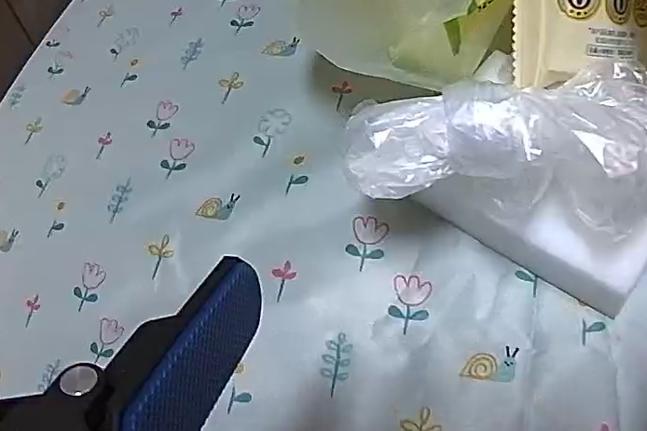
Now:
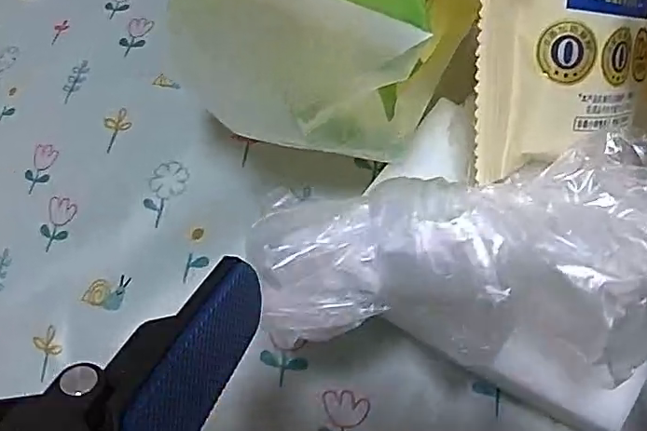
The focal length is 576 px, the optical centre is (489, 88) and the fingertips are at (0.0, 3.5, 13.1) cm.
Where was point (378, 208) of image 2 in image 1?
[449, 97]
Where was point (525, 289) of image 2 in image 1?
[552, 155]
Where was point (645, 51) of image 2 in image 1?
[646, 5]
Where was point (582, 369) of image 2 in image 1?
[596, 237]
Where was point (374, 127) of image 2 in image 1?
[443, 62]
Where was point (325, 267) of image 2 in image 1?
[409, 137]
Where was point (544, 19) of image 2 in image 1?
out of view
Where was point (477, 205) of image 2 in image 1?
[518, 95]
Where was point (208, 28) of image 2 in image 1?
out of view
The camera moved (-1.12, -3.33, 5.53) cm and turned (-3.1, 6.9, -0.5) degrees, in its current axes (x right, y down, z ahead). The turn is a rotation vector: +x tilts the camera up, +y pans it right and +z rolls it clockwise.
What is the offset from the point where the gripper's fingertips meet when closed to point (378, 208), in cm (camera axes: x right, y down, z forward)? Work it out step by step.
In image 1: (449, 97)
Lens distortion: small
With the camera's turn undone = (449, 97) rotated by (3.1, -6.9, 0.5) degrees = (378, 65)
Shift in y = 65 - 208 = -143 px
Pixels from centre = 65 - 88 = -23 px
Depth = (focal length * move down - pixels from centre * move ahead) / shift = (576 * (-3.33) - (-23) * 5.53) / (-143) = (-1918.08 - (-127.19)) / (-143) = -1790.89 / (-143) = 12.5 cm
Right of the camera = (x - centre x) * depth / focal length = (378 - 489) * 12.5 / 576 = -2.4 cm
Down from the camera = (y - centre y) * depth / focal length = (208 - 88) * 12.5 / 576 = 2.6 cm
From the fingertips = (right, down, depth) - fingertips = (-2.4, 2.6, 12.5) - (0.0, 3.5, 13.1) = (-2.4, -0.9, -0.6) cm
Between the fingers? maybe
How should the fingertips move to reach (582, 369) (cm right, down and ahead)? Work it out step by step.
In image 1: (596, 237)
Lens distortion: too large to triangulate
Depth by eye: about 14.0 cm
Right of the camera: about 2.5 cm
Down from the camera: about 7.6 cm
From the fingertips = (right, down, depth) - fingertips = (2.5, 7.6, 14.0) - (0.0, 3.5, 13.1) = (2.5, 4.1, 0.9) cm
Between the fingers? no
